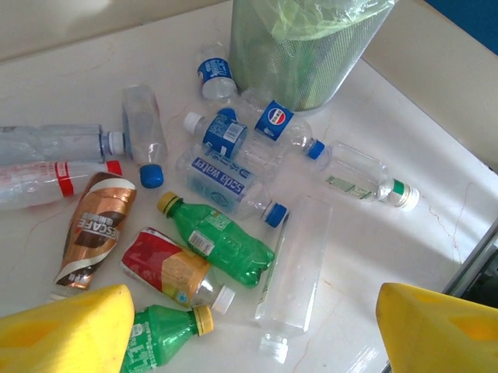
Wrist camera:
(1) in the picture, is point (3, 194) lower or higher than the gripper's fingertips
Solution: Higher
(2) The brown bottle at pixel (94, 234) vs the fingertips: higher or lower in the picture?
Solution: Higher
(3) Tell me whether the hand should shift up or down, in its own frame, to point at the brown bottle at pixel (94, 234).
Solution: Down
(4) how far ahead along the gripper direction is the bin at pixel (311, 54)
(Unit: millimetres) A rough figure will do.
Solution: 401 mm
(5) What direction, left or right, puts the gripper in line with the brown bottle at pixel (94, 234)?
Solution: Left
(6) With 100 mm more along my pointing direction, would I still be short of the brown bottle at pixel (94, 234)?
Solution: Yes
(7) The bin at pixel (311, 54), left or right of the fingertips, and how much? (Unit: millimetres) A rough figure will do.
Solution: Right: 84 mm
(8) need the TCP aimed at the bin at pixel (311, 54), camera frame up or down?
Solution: Up
